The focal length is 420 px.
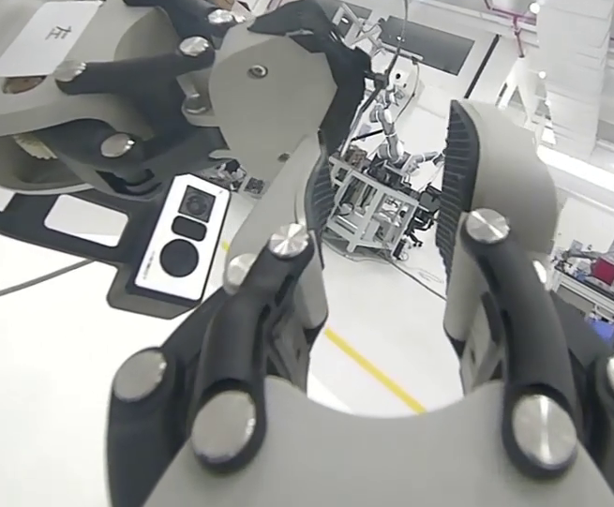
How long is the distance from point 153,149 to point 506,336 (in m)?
0.11

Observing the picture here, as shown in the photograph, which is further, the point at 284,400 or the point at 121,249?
the point at 121,249

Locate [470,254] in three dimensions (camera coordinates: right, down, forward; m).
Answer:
(0.033, 0.000, 0.082)

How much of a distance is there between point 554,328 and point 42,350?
558 millimetres

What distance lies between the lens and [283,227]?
0.10m

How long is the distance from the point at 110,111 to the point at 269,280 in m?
0.07

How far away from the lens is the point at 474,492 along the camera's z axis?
2.37 inches

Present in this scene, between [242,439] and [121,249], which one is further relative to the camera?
[121,249]

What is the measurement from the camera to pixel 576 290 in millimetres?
3015

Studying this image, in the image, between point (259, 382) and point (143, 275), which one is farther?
point (143, 275)

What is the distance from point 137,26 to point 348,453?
133 millimetres

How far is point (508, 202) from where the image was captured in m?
0.09

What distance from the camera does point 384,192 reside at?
13.544 ft

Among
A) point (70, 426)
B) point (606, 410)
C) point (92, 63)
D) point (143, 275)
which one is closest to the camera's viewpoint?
point (606, 410)

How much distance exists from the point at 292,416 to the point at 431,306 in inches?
161.18

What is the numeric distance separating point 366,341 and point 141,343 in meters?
2.26

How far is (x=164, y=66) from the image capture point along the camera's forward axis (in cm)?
11.4

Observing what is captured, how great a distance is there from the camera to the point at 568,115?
19.540ft

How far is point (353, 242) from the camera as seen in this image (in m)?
4.09

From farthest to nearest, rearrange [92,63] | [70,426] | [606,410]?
[70,426], [92,63], [606,410]

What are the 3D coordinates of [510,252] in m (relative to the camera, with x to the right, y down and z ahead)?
(0.040, 0.000, 0.080)

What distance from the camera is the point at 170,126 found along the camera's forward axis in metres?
0.13

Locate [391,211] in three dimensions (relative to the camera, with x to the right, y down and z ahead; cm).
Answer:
(93.2, -47.7, 456.1)
